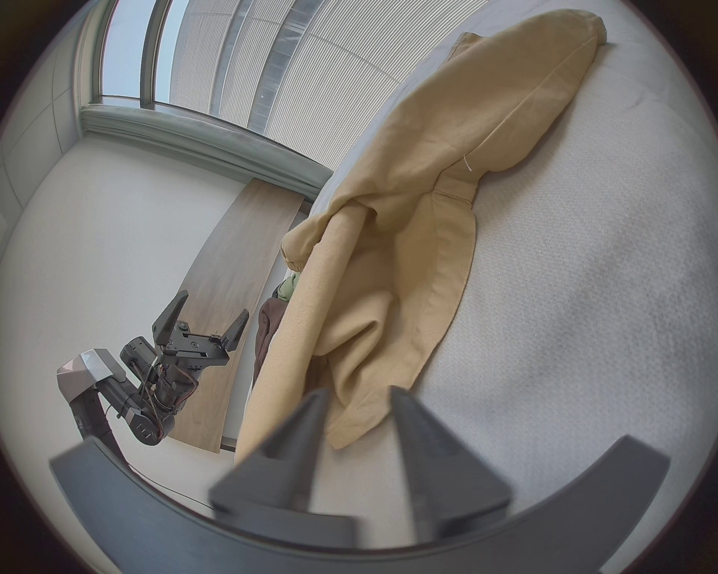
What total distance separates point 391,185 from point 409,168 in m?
0.01

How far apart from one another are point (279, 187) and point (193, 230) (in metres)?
0.64

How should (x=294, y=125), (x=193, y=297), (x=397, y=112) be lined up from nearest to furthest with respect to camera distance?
(x=397, y=112) < (x=193, y=297) < (x=294, y=125)

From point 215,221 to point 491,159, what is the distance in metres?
1.31

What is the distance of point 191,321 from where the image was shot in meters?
0.71

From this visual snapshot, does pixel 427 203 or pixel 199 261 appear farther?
pixel 199 261

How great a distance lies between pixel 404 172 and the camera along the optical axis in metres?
0.10

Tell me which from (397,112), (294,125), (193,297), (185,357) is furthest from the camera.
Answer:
(294,125)

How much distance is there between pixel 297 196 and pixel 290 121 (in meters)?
0.50

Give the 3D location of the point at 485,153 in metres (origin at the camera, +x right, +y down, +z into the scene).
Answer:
(0.058, -0.062, 0.068)

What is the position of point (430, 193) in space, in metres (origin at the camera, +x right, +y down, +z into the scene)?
(0.038, -0.050, 0.093)

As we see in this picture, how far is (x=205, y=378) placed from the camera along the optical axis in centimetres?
64.5

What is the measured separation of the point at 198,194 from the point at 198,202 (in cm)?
7.5

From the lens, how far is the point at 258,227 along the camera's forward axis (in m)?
1.04

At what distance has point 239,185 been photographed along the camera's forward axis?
3.663 feet

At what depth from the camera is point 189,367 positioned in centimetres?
20.0

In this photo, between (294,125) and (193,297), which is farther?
(294,125)

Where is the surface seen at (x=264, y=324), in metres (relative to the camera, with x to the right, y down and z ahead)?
(-0.237, 0.092, 0.455)

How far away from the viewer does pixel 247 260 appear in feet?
3.08

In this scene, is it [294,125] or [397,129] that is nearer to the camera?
[397,129]

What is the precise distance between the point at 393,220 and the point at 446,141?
0.175 feet

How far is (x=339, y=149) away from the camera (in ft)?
3.32

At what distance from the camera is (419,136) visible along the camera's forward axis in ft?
0.28
